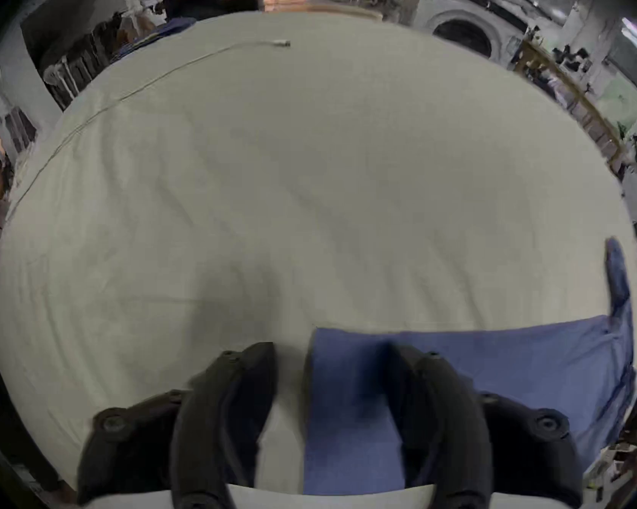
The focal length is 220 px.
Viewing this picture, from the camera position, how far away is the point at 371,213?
153 millimetres

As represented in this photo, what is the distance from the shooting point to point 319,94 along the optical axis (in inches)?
7.21

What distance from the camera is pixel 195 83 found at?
0.608ft

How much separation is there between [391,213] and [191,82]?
0.948ft

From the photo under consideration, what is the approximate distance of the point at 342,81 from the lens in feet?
0.629

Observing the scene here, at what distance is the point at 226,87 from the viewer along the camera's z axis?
0.603 feet

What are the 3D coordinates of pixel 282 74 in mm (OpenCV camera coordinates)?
(-44, -207, 191)

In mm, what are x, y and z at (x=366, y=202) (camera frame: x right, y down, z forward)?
(36, -38, 155)

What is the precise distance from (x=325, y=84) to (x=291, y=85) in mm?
37

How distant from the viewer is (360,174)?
160 millimetres

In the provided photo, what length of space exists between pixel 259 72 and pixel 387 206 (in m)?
0.222

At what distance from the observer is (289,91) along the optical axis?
183 millimetres

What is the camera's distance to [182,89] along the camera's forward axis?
18.2cm

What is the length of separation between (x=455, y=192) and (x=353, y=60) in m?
0.226

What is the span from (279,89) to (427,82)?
201 millimetres

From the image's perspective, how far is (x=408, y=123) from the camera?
0.179 metres

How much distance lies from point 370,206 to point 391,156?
0.055 meters

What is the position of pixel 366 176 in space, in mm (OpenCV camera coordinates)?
(37, -61, 159)
